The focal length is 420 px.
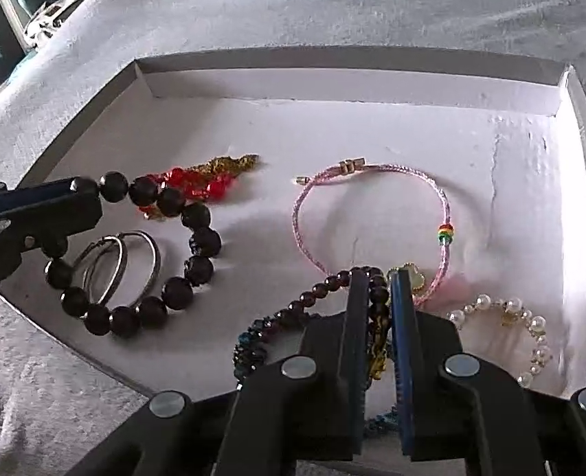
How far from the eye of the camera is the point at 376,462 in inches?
5.02

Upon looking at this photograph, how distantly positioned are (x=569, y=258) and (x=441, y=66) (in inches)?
4.65

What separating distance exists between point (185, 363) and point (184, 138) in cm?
14.9

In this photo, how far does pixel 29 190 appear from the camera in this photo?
17.0 cm

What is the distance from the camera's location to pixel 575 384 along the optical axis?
0.341ft

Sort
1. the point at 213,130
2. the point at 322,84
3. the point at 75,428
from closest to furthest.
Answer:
the point at 75,428 → the point at 322,84 → the point at 213,130

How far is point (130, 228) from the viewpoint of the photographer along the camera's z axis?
8.92 inches

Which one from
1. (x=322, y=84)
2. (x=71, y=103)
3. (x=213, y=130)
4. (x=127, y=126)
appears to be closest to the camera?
(x=322, y=84)

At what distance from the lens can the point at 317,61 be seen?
0.23m

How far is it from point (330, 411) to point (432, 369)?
24mm

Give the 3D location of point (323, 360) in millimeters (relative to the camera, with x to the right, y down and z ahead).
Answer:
(6, 26, 87)

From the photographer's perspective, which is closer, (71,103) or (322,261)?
(322,261)

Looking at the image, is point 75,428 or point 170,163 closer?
point 75,428

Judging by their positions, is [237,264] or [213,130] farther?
[213,130]

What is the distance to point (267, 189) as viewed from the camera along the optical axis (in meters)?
0.21

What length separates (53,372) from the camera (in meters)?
0.18

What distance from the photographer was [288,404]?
7.5 cm

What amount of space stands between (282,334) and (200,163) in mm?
123

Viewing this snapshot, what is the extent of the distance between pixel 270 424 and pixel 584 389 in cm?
5.9

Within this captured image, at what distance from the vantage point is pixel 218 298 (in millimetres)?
184

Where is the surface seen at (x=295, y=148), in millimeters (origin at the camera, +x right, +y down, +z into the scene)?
(1, -49, 227)

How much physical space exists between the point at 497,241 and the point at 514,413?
11.2 centimetres

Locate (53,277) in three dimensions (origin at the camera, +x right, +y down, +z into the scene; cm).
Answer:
(-11.7, 2.2, 18.2)
